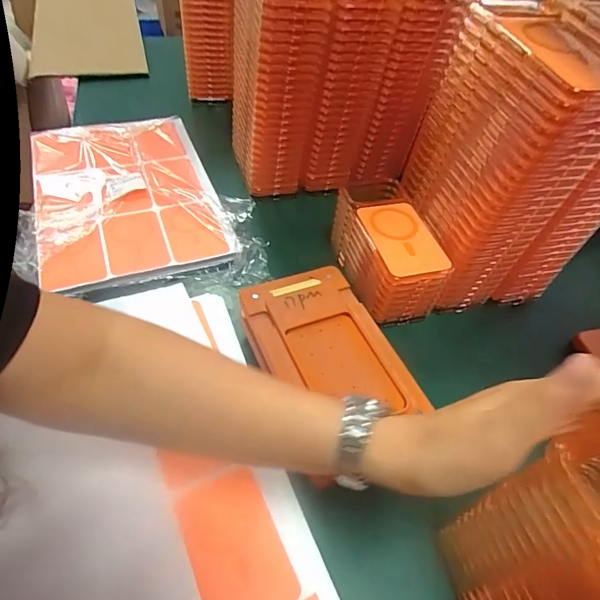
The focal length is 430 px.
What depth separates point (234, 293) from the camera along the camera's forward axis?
51.4cm

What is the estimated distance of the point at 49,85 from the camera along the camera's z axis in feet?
2.180

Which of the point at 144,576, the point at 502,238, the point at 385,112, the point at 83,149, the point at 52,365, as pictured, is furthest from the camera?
the point at 83,149

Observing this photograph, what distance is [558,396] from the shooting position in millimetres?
189

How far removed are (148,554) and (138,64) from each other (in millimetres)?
919

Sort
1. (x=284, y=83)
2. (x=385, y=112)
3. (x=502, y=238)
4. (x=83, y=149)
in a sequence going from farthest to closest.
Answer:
(x=83, y=149)
(x=385, y=112)
(x=284, y=83)
(x=502, y=238)

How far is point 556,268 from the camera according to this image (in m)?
0.506

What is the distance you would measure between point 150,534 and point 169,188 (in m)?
0.445

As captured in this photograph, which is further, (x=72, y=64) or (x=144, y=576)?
(x=72, y=64)

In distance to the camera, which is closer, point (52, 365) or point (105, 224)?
point (52, 365)

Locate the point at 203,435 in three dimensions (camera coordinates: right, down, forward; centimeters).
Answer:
(-6.3, 8.8, 27.9)

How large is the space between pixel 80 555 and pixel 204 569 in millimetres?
95

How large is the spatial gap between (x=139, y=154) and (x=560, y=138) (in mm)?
565

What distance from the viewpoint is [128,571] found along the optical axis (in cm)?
32.6

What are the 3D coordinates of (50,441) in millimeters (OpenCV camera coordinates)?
(-208, 117, 356)

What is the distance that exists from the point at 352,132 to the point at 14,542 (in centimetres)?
58.2

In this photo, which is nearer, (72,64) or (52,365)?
(52,365)

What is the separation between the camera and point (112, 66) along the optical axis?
0.880 m

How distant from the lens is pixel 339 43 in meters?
0.488

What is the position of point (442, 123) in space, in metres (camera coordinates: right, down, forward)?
(0.152, -0.188, 0.457)

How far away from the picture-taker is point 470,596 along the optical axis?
0.311 meters

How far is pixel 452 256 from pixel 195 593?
1.245ft

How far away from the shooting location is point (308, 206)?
0.648 m
